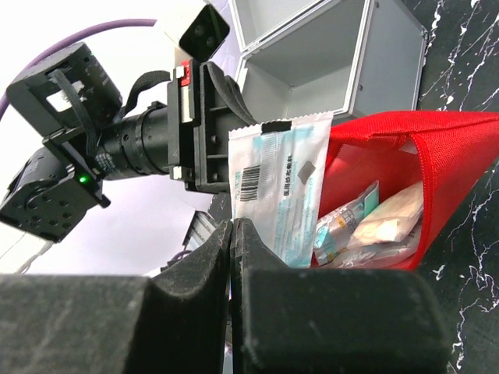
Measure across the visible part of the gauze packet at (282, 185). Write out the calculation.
Actual size ≈ 4.5 cm
Edges: (229, 177), (320, 191)
Size in pixels = √((320 − 229)² + (191 − 177)²) = 92 px
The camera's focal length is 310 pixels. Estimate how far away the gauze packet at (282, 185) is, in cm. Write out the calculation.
Distance from the camera = focal length × actual size ÷ size in pixels = 310 × 4.5 ÷ 92 = 15.2 cm
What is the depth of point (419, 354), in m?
0.03
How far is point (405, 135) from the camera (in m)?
0.17
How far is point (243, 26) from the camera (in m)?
0.51
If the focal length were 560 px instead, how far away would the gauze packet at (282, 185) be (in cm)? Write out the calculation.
Distance from the camera = focal length × actual size ÷ size in pixels = 560 × 4.5 ÷ 92 = 27.4 cm
